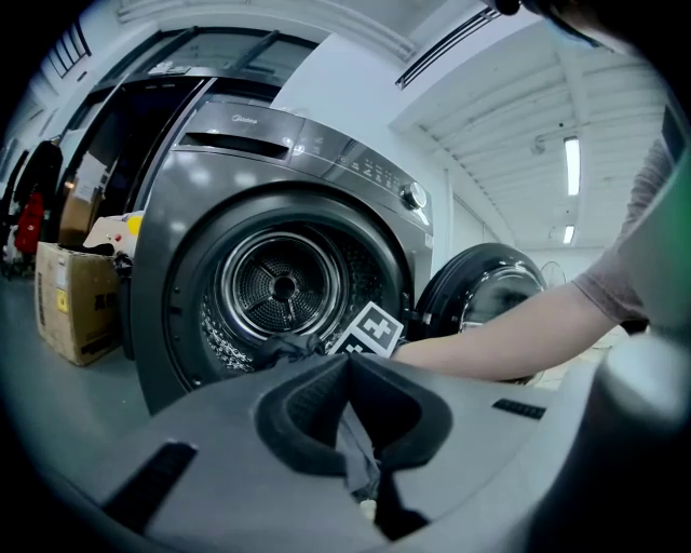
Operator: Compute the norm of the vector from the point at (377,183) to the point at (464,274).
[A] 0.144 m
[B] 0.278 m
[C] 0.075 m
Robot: B
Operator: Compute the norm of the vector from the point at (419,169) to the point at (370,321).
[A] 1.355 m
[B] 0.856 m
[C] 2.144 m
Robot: C
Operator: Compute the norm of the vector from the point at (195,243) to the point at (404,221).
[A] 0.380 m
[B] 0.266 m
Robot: A
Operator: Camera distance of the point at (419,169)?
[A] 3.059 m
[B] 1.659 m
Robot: B
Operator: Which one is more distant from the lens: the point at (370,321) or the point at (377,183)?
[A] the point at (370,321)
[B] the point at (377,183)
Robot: B
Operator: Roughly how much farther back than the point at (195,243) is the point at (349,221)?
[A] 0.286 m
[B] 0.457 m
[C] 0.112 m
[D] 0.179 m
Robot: C
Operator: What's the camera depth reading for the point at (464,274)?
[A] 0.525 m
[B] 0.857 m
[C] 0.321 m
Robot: C
